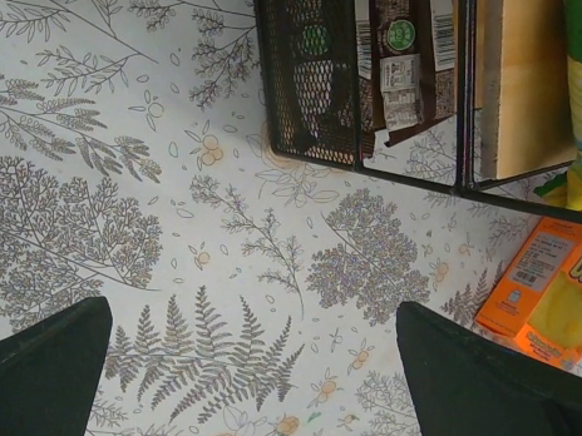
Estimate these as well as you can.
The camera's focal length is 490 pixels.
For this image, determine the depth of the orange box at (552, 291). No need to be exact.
About 0.41 metres from the camera.
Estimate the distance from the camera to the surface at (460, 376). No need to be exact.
0.10 metres.
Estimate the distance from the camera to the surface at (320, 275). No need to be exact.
Looks like 0.35 metres.
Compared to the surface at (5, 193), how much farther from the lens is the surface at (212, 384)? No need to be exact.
0.09 metres farther.
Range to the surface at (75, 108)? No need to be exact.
That's 0.26 metres.
